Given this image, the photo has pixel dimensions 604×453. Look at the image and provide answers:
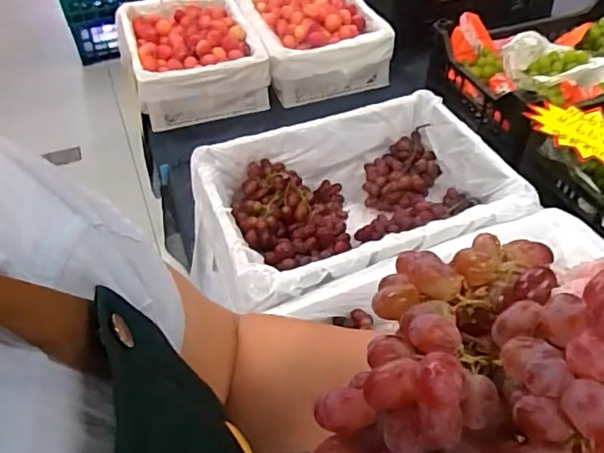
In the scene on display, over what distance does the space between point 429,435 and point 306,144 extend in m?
0.722

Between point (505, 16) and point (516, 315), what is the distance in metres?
1.269

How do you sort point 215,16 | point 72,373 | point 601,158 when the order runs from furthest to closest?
point 215,16
point 601,158
point 72,373

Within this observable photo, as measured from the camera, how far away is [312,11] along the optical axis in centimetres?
125.5

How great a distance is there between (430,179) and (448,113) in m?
0.111

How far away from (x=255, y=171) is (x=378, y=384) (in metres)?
0.690

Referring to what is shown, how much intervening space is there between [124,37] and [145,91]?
0.189 m

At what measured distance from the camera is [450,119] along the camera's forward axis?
887mm

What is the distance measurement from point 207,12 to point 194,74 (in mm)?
271

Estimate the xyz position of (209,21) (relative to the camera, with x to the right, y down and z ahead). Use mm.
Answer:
(-211, -467, 1270)

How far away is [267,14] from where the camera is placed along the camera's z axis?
128.4 cm

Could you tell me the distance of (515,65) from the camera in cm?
104.7

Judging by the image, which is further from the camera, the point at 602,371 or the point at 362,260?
the point at 362,260

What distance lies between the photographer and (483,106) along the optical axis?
105.6 cm

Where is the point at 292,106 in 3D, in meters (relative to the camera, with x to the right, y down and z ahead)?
(-0.021, -0.262, 1.203)

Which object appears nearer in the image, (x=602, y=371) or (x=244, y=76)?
(x=602, y=371)

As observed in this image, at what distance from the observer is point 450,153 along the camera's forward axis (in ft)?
2.869

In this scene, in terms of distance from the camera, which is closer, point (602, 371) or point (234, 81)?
point (602, 371)

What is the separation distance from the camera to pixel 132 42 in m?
1.199

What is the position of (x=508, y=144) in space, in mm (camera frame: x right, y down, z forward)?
(391, -155, 1030)

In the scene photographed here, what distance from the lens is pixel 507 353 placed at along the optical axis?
0.721 feet

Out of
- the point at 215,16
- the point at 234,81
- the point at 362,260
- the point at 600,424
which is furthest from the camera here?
the point at 215,16

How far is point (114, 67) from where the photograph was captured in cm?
269.3
